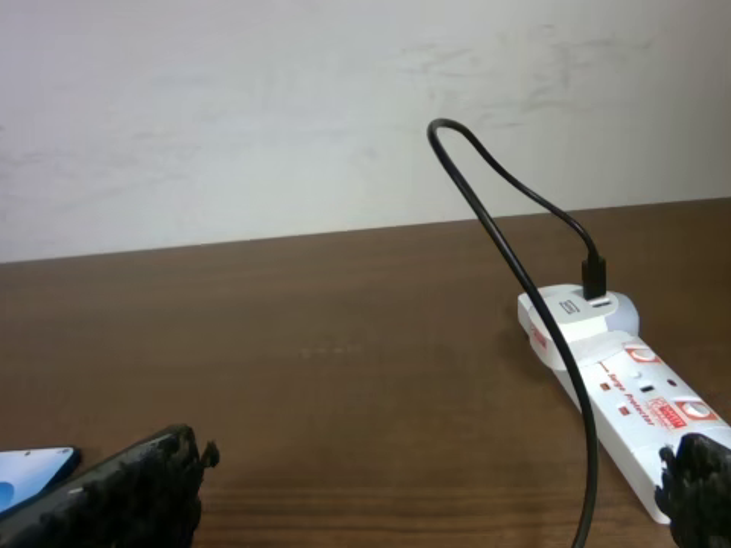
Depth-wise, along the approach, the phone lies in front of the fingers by 16.2 centimetres.
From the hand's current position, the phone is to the left.
